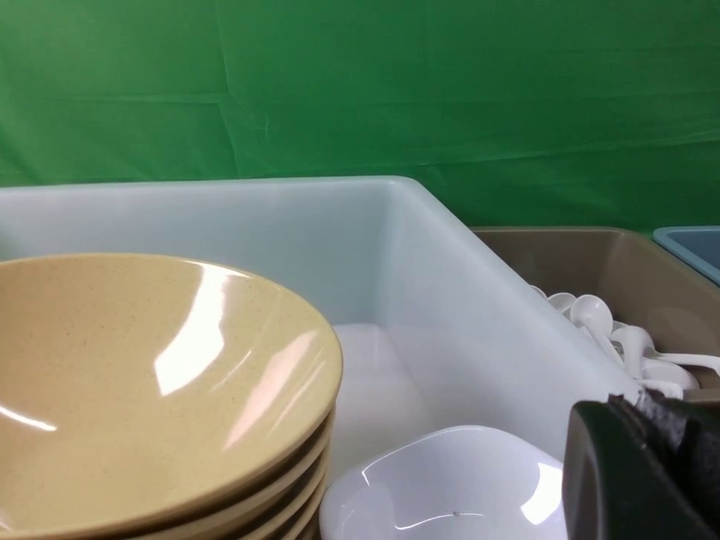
If I'm looking through this camera, how far away is the spot at <37, 238>, in millimeters? Reply in plain English.
The camera's distance to the spot at <37, 238> comes out to 624 millimetres.
Tell me how far into the scene the spot at <332, 154> sits, measured from the camera. [millimeters] Reply in plain English.
The camera is separated from the spot at <332, 154> by 704 millimetres.
Report the depth value at the spot at <532, 504>. [millimeters] Reply in plain English.
Seen from the camera, the spot at <532, 504> lies at a depth of 327 millimetres.
Give me the range from the camera to the spot at <125, 370>. [millimeters] Reply in plain English.
The camera's distance to the spot at <125, 370> comes out to 404 millimetres.
How far away from the viewer does the spot at <147, 289> sit, in millimeters? Reply in plain English.
Measured from the camera, the spot at <147, 289> is 417 millimetres away.
From where this photo was taken, how far away is the spot at <643, 341>, in millimeters? Reply in plain English.
Relative to the camera, the spot at <643, 341> sits at a depth of 607 millimetres.
Along the viewing direction, how far away is the spot at <161, 446>, in millimeters? Reply in plain English.
The estimated depth of the spot at <161, 446> from the camera is 381 millimetres.
